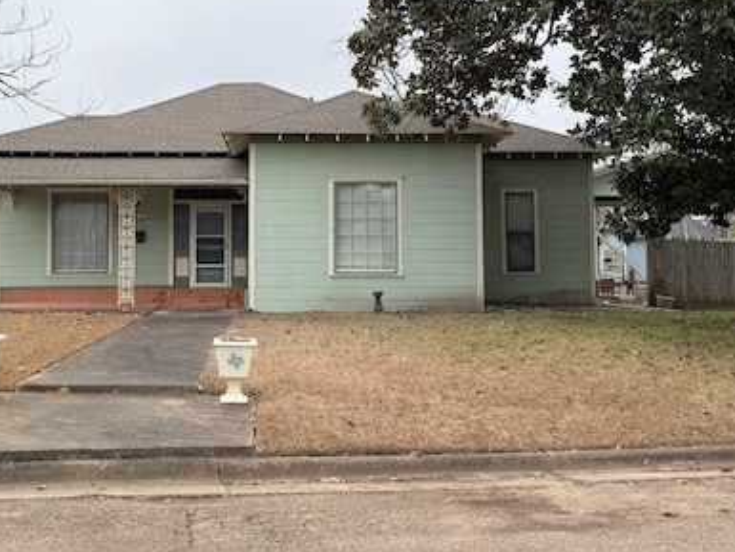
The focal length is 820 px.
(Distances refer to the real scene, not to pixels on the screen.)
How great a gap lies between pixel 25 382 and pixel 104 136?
35.8 ft

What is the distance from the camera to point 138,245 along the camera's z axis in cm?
1668

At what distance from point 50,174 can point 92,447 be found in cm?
1089

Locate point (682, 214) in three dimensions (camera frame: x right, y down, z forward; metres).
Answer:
(5.38, -1.08, 14.87)

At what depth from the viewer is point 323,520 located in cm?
495

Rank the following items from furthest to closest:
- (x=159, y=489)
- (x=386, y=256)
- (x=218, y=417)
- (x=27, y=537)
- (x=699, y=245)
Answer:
(x=699, y=245)
(x=386, y=256)
(x=218, y=417)
(x=159, y=489)
(x=27, y=537)

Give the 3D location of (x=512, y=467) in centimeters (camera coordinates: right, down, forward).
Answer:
(104, 138, 627)

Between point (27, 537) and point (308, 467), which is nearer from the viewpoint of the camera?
point (27, 537)

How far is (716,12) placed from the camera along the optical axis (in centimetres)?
922

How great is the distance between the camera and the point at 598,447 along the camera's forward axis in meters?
6.59

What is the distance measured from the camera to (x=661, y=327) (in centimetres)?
1294

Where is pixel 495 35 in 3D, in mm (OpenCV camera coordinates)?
(1867, -3551, 12200)

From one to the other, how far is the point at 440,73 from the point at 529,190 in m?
5.25

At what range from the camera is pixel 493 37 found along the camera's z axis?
1224cm

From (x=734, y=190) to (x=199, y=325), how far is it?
9.15 m

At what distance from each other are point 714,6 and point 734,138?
4781mm

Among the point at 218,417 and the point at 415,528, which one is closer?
the point at 415,528

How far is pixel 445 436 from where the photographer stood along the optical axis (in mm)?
6592

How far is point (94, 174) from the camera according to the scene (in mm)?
15449

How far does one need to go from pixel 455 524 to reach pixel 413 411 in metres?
2.36

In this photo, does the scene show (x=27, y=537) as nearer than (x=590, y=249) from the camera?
Yes

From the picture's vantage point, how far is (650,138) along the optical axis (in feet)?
34.8

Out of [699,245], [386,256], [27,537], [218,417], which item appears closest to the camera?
[27,537]
